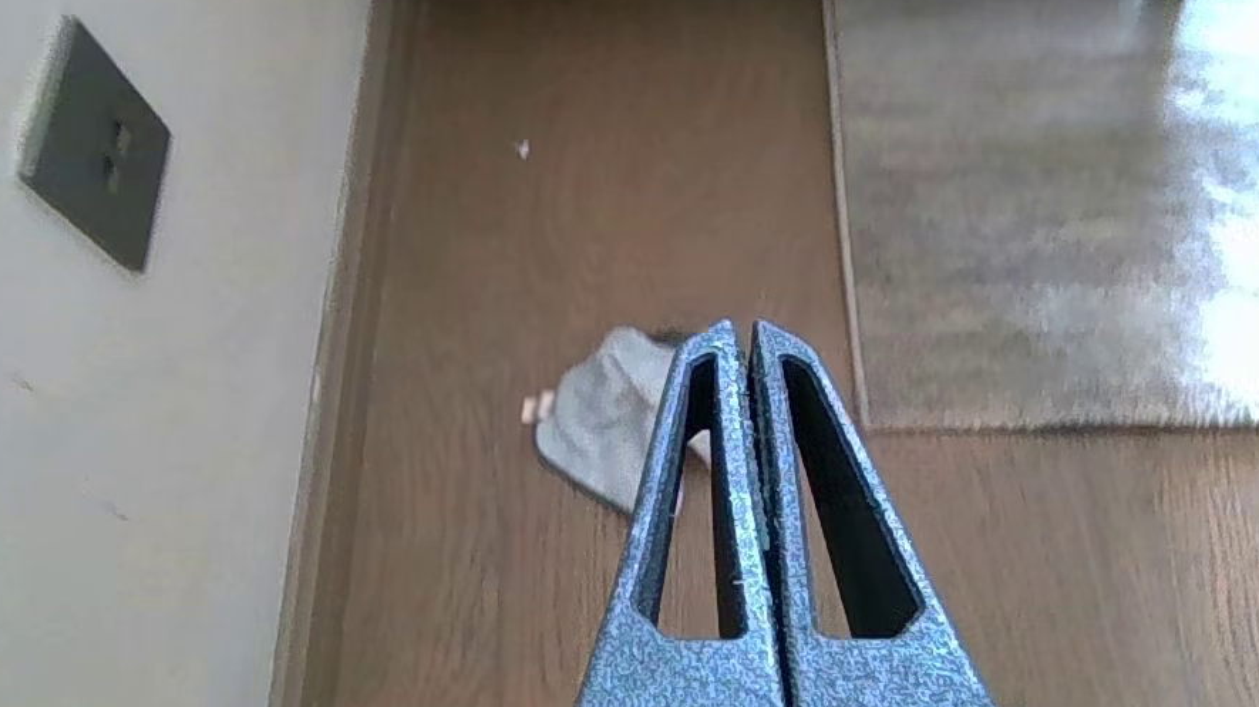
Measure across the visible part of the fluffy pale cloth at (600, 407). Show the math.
Real size ≈ 12.8 cm
Edges: (580, 486), (621, 328)
Size in pixels = √((621 − 580)² + (486 − 328)²) = 163 px
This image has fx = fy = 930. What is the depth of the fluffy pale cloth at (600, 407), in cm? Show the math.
Distance = focal length × real size / size in pixels = 930 × 12.8 / 163 = 73.0 cm
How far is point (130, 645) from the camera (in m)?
0.452
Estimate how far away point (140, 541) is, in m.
0.461
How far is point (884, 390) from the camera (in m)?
0.749
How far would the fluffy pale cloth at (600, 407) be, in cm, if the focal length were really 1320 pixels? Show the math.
Distance = focal length × real size / size in pixels = 1320 × 12.8 / 163 = 103.7 cm
